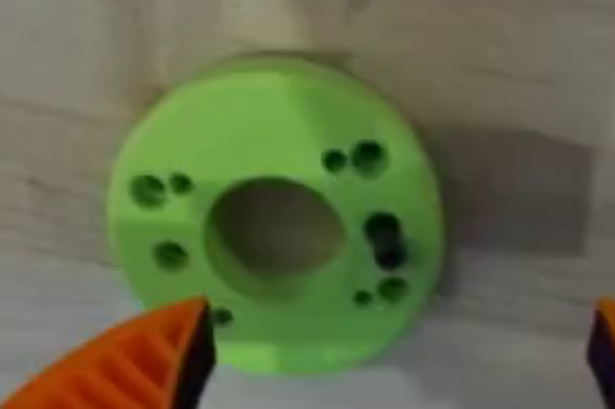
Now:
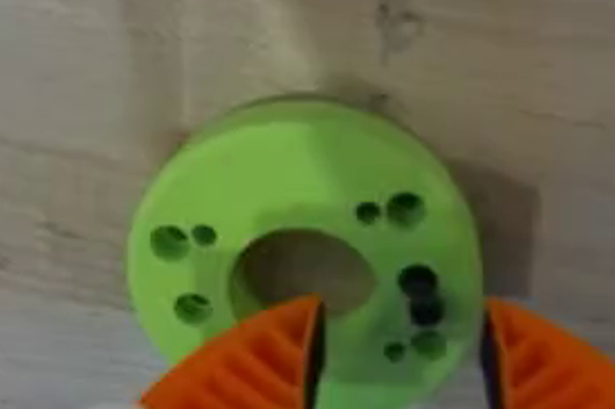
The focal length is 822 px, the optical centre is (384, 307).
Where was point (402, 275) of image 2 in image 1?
[368, 222]
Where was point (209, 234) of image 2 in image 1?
[185, 183]
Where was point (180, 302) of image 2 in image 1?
[159, 250]
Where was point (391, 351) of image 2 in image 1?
[359, 298]
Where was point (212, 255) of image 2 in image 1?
[187, 203]
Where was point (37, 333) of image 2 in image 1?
[19, 290]
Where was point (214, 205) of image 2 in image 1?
[189, 154]
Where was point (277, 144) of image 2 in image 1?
[247, 94]
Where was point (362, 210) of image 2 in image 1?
[329, 159]
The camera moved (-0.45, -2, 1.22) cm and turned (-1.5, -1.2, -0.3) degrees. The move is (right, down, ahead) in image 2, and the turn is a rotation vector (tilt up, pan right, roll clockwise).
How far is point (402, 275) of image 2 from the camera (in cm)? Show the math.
Same point in image 1: (368, 222)
Lens distortion: small
With the camera's turn undone = (368, 222) rotated by (1.5, 1.2, 0.3) degrees = (386, 200)
Shift in y = 200 − 275 = -75 px
Pixels from centre = 200 − 307 = -107 px
Depth = (focal length × move down − pixels from centre × move ahead) ÷ shift = (822 × (-2) − (-107) × 1.22) ÷ (-75) = (-1644 − (-130.54)) ÷ (-75) = -1513.46 ÷ (-75) = 20.2 cm
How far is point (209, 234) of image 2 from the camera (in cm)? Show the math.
Same point in image 1: (185, 183)
Lens distortion: small
With the camera's turn undone = (185, 183) rotated by (1.5, 1.2, 0.3) degrees = (203, 161)
Shift in y = 161 − 234 = -73 px
Pixels from centre = 161 − 307 = -146 px
Depth = (focal length × move down − pixels from centre × move ahead) ÷ shift = (822 × (-2) − (-146) × 1.22) ÷ (-73) = (-1644 − (-178.12)) ÷ (-73) = -1465.88 ÷ (-73) = 20.1 cm
